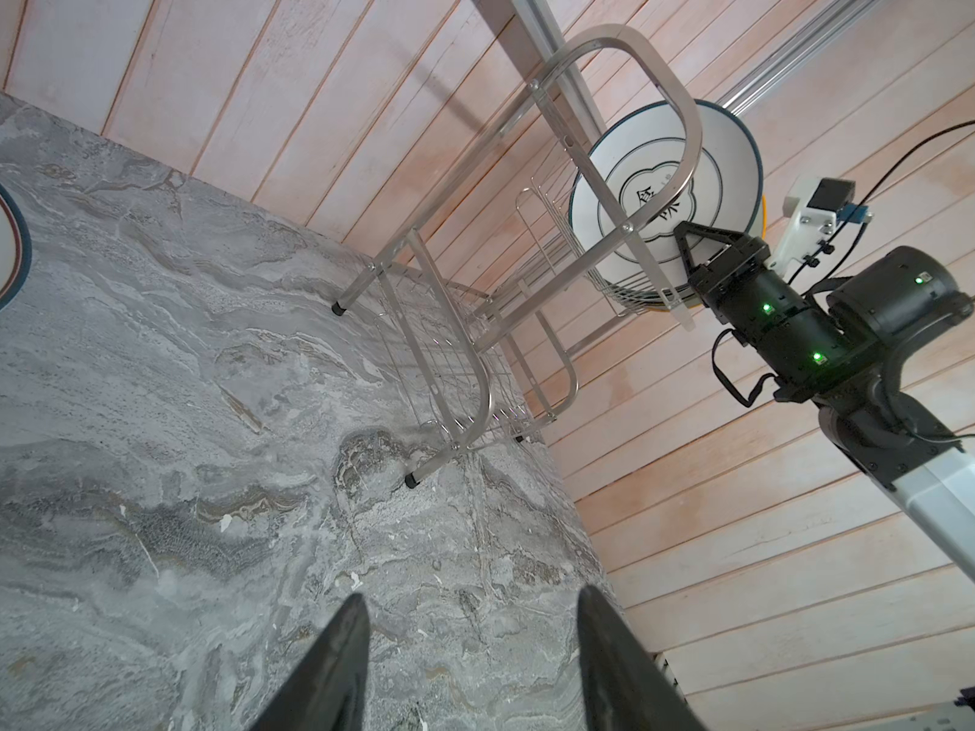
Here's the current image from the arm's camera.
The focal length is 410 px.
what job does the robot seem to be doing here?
it seems to be putting plates into a rack or taking them out.

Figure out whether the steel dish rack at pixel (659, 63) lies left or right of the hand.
Right

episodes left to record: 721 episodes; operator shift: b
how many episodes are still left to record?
there are 721 episodes left to record.

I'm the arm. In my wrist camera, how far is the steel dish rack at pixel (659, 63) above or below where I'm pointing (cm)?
Up by 15.0 centimetres

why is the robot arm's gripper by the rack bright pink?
it's not pink, it's black.

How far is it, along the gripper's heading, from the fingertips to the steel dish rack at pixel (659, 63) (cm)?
33.3 centimetres

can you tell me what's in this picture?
a robot arm is reaching toward a plate in a metal dish rack, which stands on a grey marbled surface in front of pale wood planks.

